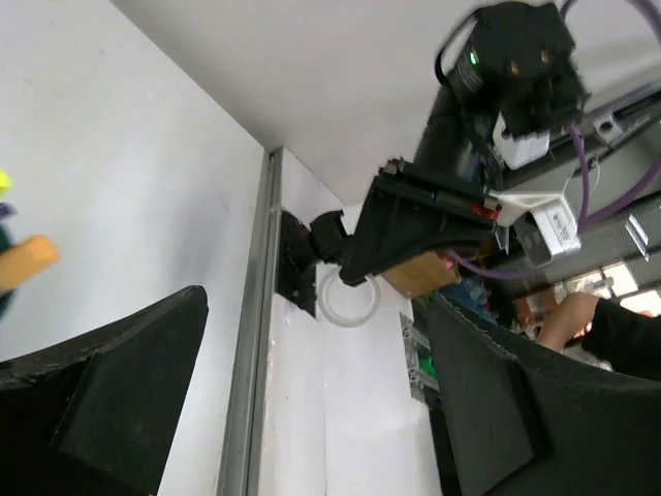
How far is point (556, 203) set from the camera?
0.298 metres

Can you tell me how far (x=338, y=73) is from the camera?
0.804m

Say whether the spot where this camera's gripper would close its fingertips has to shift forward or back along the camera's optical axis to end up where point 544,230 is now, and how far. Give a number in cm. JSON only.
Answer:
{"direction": "forward", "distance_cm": 14.6}

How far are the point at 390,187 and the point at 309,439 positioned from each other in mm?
479

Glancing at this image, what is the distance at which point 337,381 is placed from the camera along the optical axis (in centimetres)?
76.3

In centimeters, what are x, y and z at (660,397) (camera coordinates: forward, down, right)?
(4.5, 1.6, 3.7)

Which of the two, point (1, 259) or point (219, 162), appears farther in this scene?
point (219, 162)

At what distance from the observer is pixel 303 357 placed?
27.68 inches

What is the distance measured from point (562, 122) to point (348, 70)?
545mm

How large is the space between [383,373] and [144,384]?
0.885 m

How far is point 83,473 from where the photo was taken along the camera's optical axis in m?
0.079

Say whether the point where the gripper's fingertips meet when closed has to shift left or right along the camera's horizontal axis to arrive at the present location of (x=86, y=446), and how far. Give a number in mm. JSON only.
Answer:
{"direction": "left", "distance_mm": 42}

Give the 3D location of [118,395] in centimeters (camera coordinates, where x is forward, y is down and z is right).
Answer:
(9.0, 3.2, -4.8)

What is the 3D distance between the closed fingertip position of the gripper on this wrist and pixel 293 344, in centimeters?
56.9

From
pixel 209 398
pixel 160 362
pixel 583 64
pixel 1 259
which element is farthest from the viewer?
pixel 583 64

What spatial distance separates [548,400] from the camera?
65 millimetres

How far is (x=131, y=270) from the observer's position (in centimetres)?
49.3

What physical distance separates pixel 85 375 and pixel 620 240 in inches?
180.61

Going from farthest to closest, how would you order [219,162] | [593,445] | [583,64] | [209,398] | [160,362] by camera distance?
[583,64]
[219,162]
[209,398]
[160,362]
[593,445]

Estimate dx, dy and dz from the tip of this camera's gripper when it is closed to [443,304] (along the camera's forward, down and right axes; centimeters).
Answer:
(-2.3, 0.0, 4.1)

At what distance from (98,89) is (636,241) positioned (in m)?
4.427

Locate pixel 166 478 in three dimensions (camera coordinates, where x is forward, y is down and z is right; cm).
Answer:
(42.8, 24.2, -17.5)

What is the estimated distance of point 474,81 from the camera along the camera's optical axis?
0.948 ft

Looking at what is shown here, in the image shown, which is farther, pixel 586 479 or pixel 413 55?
pixel 413 55

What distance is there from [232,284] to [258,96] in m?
0.426

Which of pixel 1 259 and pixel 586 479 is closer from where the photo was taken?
pixel 586 479

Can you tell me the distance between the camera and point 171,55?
0.761 metres
